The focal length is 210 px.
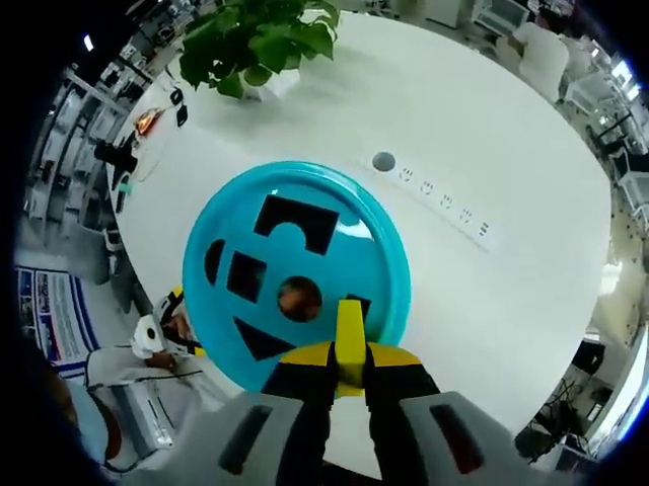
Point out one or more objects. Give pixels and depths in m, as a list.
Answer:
- thin yellow block [350,340]: 0.102 m
- turquoise lid [296,274]: 0.146 m

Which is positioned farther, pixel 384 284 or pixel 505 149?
pixel 505 149

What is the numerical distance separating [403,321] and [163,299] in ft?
1.419

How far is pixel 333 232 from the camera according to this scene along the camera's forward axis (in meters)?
0.143

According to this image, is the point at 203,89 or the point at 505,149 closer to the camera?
the point at 505,149

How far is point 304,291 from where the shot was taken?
0.144 meters

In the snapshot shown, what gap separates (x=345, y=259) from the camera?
0.141 meters

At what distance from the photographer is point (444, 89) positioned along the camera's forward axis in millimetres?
336

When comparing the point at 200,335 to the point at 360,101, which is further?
the point at 360,101

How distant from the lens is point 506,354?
0.271m

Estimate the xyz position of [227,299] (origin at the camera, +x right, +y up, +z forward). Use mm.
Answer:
(-92, -42, 152)

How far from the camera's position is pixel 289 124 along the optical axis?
1.230 ft

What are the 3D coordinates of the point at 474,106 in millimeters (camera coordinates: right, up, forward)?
(292, 311, 323)

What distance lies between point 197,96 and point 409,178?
2.389 ft

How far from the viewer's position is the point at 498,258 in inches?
11.59

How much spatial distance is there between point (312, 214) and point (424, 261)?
0.754 ft

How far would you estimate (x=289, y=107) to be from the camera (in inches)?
14.99

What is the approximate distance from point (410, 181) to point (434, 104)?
0.663 feet
